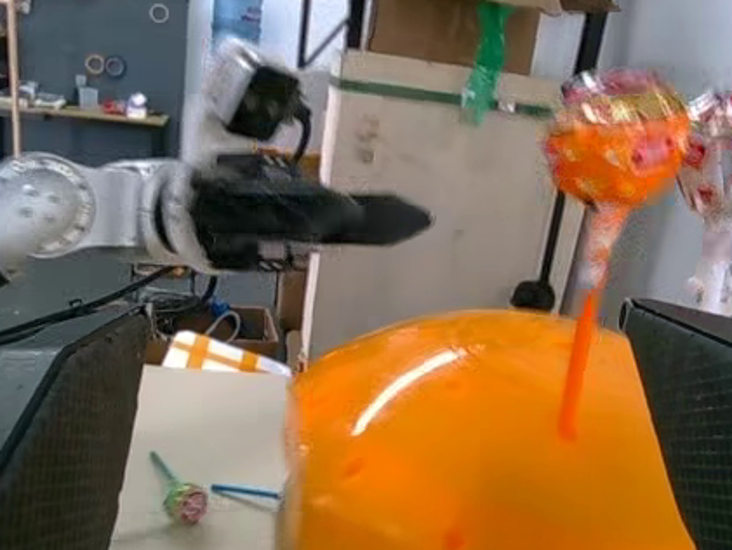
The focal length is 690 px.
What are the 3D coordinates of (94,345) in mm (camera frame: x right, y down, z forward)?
(-32, 8, 79)

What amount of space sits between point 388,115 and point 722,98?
0.83 metres

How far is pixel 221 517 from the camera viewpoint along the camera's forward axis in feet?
1.39

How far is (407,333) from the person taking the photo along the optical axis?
21.6 centimetres

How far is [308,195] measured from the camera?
34.5 cm

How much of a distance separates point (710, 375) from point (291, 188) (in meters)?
0.28

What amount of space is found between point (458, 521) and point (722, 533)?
0.07m

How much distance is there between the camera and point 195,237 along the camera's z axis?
14.41 inches

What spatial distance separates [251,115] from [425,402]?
0.756ft

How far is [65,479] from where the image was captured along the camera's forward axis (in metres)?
0.07

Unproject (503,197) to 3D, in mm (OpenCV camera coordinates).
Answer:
(196, -110, 986)

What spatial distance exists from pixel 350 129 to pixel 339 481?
32.77 inches

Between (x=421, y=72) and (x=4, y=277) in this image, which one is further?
(x=421, y=72)

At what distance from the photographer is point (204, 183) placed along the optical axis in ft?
1.18

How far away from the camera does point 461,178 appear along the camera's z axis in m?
0.98

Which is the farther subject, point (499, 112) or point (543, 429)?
point (499, 112)

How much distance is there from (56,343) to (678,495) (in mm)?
79

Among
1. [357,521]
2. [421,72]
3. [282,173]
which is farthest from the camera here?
[421,72]

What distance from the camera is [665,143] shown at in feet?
0.46

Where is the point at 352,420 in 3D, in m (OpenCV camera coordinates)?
(-0.004, 0.037, 0.176)

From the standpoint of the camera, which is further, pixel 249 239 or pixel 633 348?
pixel 249 239

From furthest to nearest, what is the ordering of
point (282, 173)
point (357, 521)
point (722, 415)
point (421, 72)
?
1. point (421, 72)
2. point (282, 173)
3. point (357, 521)
4. point (722, 415)

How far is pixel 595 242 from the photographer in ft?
0.49
